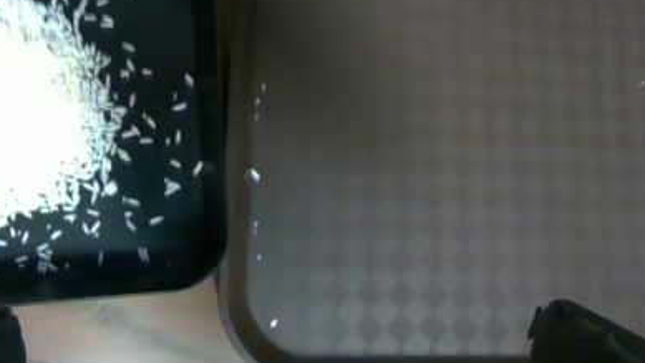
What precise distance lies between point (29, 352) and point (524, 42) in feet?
1.041

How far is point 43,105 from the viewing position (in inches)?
10.07

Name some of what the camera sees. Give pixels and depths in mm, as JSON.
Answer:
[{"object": "brown serving tray", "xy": [470, 338], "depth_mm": 300}]

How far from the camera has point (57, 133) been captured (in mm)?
257

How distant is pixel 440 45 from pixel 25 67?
0.739 feet

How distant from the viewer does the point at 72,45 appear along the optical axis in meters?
0.262

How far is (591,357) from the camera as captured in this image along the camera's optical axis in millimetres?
82

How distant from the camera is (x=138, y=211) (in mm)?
265

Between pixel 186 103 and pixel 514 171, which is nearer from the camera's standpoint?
pixel 186 103

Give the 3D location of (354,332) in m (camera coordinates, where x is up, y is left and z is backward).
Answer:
(-0.077, -0.015, -0.286)

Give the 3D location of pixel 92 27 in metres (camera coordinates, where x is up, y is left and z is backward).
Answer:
(0.080, 0.120, -0.266)

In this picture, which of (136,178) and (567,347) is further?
(136,178)

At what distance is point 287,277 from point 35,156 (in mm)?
140

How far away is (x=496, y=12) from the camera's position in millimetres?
324

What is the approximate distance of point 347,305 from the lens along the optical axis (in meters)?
0.287

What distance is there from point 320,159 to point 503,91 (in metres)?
0.117

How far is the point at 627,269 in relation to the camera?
1.073ft

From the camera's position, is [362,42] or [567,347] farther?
[362,42]
